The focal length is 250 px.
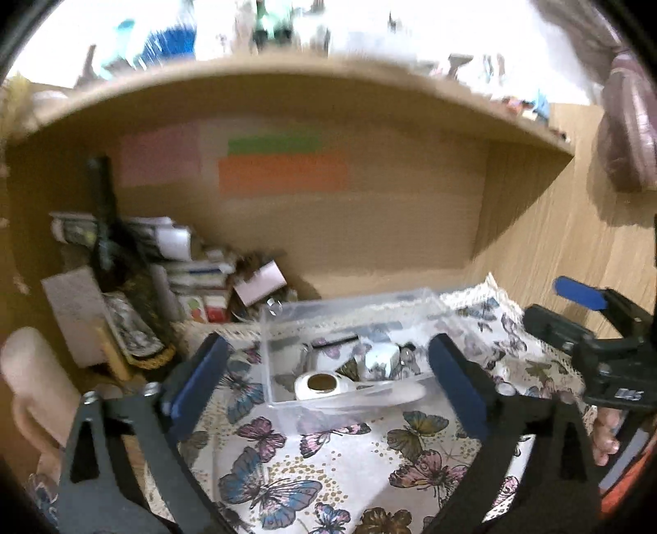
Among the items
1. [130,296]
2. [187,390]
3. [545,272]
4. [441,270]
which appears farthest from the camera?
[441,270]

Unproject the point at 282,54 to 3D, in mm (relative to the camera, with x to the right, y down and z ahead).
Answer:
(-32, -146, 127)

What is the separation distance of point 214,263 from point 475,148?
525 millimetres

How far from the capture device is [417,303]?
39.7 centimetres

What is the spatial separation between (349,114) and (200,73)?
265 millimetres

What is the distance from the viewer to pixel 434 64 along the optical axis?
0.529ft

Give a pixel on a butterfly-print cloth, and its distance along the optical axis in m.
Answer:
(328,464), 0.196 m

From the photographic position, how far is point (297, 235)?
419mm

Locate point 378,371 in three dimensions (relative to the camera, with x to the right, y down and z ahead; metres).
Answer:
(0.067, 0.143, 0.316)

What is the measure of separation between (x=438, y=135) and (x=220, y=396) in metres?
0.54

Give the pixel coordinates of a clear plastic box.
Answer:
(287, 321)

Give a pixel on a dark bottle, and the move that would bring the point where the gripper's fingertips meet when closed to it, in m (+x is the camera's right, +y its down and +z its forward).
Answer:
[119,279], offset (-0.209, -0.021, 0.059)

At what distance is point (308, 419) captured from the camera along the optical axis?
0.704 feet

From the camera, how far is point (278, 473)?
0.598 ft

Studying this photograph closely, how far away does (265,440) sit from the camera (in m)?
0.22

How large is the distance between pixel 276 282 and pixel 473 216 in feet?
1.44

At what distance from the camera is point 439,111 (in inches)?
9.10

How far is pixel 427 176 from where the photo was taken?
0.43 m

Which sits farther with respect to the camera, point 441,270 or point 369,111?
point 441,270

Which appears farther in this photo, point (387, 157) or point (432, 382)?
point (387, 157)
